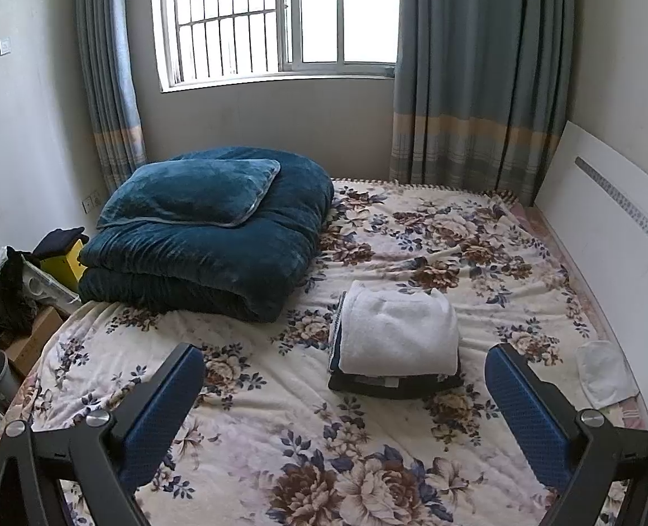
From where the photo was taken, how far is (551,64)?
115.0 cm

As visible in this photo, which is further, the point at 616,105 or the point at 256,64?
the point at 256,64

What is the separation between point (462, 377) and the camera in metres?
0.726

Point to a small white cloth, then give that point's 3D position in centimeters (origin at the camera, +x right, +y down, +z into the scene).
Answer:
(609, 372), at (77.1, 31.8, 66.1)

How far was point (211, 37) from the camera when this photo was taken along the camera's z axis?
1.552 metres

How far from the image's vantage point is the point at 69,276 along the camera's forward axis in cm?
144.3

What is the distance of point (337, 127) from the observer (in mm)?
1590

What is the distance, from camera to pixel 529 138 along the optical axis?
1.395 metres

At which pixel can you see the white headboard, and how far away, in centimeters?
(620, 257), 86.7 centimeters

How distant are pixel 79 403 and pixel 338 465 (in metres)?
0.658

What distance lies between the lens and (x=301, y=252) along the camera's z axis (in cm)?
93.3

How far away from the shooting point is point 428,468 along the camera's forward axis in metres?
0.566

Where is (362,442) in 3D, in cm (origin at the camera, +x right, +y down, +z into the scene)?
(7.4, 36.6, 62.6)

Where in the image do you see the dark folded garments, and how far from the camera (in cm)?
(394,383), 67.8 cm

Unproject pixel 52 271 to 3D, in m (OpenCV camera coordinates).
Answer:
(-1.484, 0.074, 1.432)

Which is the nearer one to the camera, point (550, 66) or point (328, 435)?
point (328, 435)

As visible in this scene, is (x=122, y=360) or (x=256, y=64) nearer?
(x=122, y=360)

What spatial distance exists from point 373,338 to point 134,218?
0.816 metres

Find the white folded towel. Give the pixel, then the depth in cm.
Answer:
[399,333], 66.9 cm

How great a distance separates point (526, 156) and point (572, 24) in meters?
0.773

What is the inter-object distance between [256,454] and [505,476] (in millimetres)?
509
